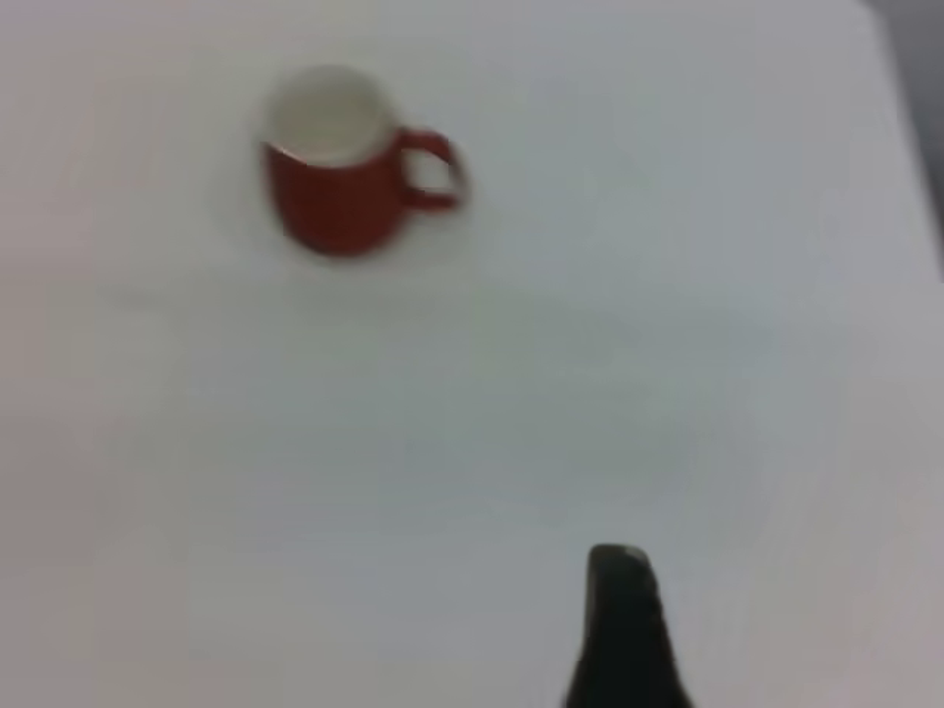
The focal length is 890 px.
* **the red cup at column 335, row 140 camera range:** 508 mm.
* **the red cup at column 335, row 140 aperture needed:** 85 mm.
